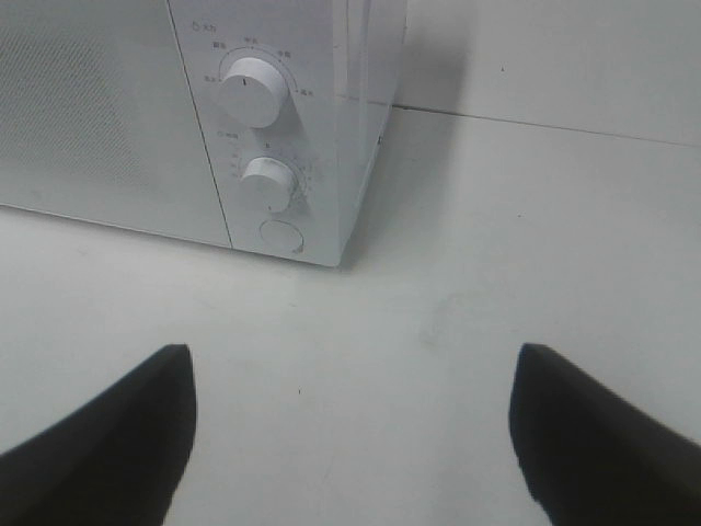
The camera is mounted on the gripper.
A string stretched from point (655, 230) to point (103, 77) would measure 46.2 centimetres.
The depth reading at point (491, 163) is 54.8 centimetres.
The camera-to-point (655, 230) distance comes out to 49.3 centimetres.
